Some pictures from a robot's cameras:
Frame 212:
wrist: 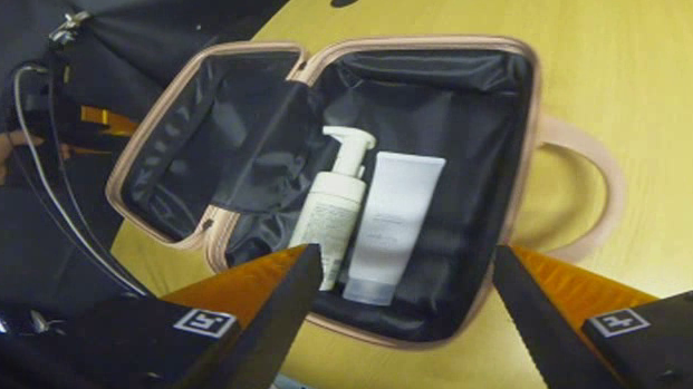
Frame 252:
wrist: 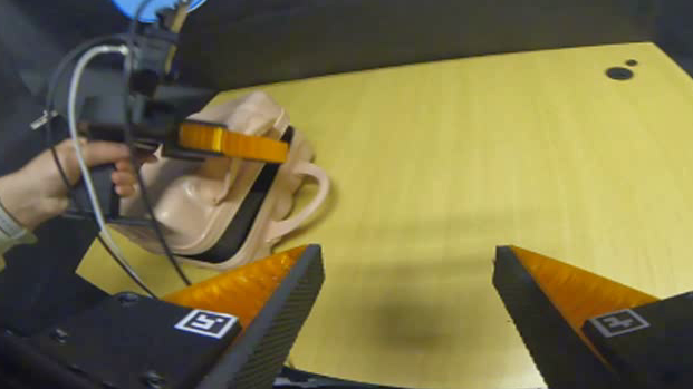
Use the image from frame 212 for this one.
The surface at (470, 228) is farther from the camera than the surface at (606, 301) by 18 centimetres.
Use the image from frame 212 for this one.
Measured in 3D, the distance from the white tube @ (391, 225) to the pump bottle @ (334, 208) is 5 centimetres.
